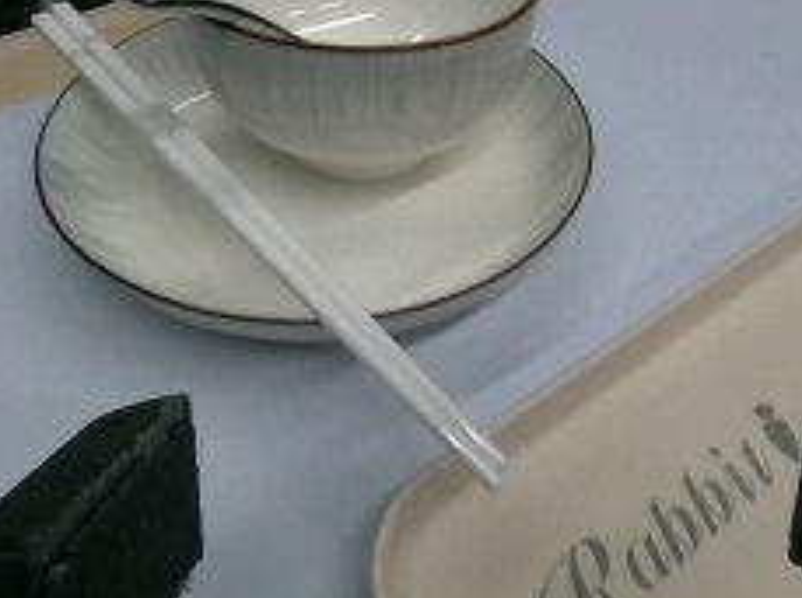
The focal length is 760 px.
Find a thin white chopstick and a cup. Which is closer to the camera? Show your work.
Thin white chopstick: at (99, 64), depth ≈ 25.9 cm
Cup: at (365, 99), depth ≈ 21.3 cm
Compare the depths: 21.3 < 25.9
Answer: cup
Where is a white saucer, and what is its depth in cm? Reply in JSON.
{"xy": [429, 236], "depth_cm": 25.7}
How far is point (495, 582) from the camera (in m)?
0.192
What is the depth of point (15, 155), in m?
0.289
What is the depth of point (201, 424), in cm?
22.0
